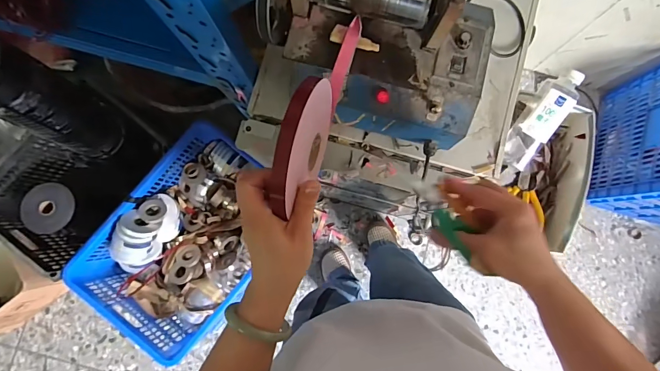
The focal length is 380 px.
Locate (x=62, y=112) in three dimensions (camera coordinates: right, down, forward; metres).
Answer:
(-0.648, -0.179, 0.968)

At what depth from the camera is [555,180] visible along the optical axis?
76.7cm

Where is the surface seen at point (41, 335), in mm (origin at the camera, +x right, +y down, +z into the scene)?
(-1011, 529, 1396)

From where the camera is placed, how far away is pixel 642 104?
1.208m

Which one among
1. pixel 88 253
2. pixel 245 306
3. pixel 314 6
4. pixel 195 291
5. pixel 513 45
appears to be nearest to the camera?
pixel 245 306

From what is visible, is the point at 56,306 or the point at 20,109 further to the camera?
the point at 56,306

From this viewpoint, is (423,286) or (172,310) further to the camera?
(172,310)

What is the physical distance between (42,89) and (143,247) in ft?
1.488

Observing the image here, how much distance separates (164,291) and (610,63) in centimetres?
168.1

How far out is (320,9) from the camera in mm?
429

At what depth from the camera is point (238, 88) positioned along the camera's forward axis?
63.9cm

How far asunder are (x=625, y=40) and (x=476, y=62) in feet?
3.336

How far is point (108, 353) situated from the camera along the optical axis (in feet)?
4.493

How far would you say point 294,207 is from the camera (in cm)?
36.2

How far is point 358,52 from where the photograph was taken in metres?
0.420

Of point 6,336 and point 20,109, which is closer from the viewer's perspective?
point 20,109

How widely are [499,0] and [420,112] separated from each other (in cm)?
27.8

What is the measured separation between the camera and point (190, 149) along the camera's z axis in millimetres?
1193

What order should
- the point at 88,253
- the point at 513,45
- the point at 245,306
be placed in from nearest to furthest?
1. the point at 245,306
2. the point at 513,45
3. the point at 88,253

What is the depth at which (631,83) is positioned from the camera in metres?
1.288

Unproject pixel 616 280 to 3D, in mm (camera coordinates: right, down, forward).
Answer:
(1137, 375, 1412)

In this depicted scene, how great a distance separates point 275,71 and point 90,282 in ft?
3.173

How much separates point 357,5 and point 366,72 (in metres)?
0.068
